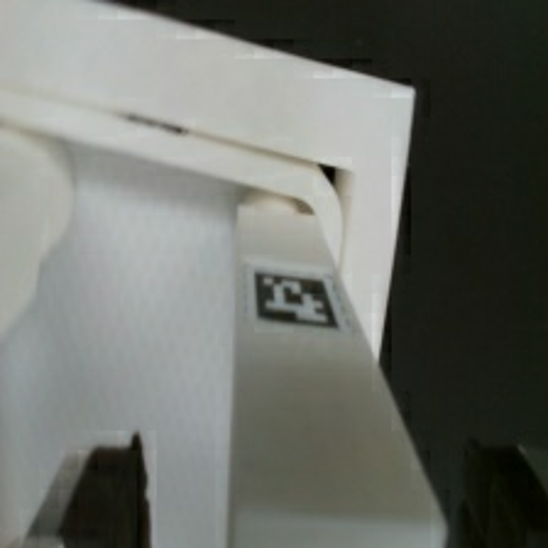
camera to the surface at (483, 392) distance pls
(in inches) ~8 in
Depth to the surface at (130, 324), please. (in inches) ~7 in
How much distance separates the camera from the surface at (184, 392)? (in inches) ~7 in
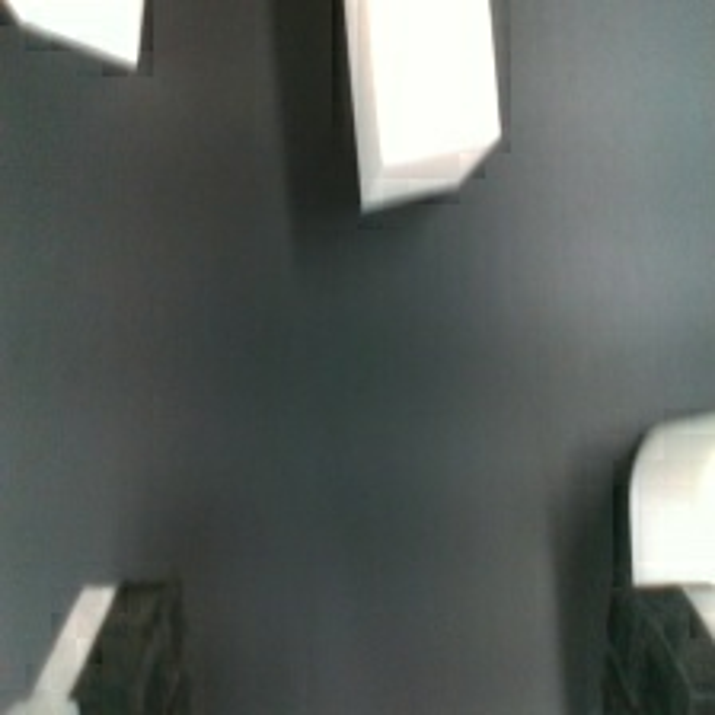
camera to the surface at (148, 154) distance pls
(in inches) ~5 in
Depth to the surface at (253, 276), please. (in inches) ~6 in
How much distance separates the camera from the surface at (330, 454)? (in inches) ~6 in
